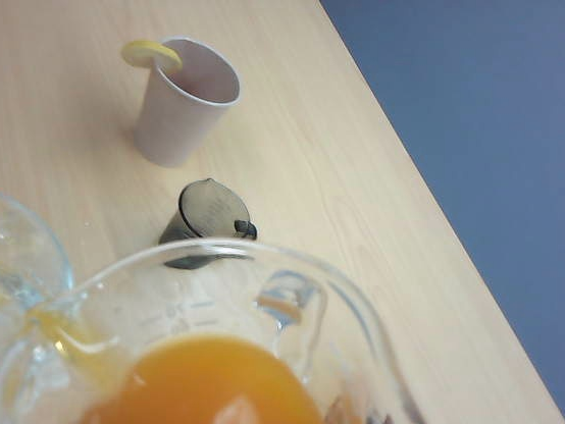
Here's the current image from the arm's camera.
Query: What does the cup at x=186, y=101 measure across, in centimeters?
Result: 6.0 cm.
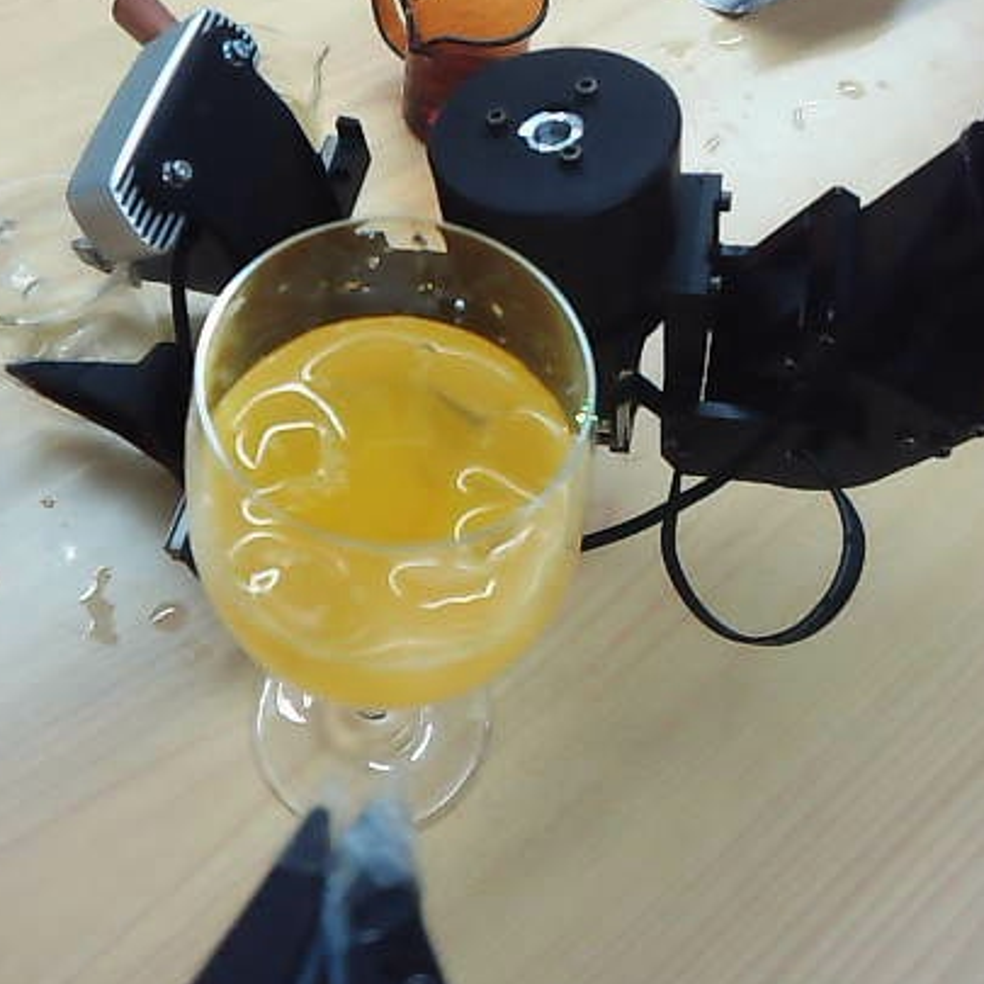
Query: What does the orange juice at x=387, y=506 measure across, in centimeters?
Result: 6.9 cm.
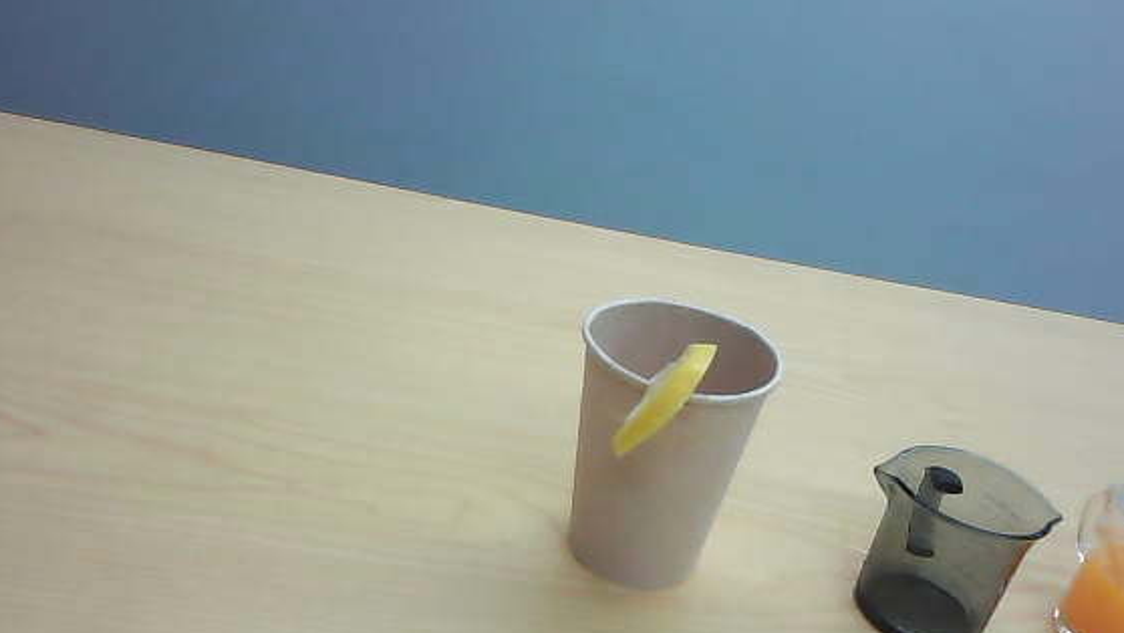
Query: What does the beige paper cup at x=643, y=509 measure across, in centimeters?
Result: 5.9 cm.
